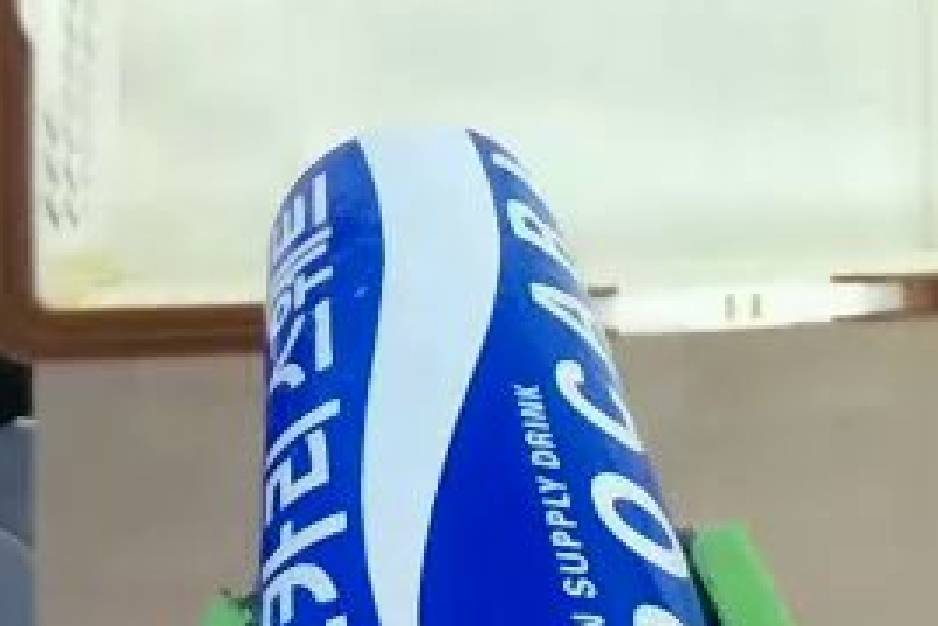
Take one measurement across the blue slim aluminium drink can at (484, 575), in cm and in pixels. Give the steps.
True size ≈ 4.3 cm
Endpoints: (260, 575), (687, 575)
Size in pixels = 687 - 260 = 427 px
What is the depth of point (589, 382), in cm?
14.6
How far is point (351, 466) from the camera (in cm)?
13.2
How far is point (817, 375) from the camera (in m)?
0.533
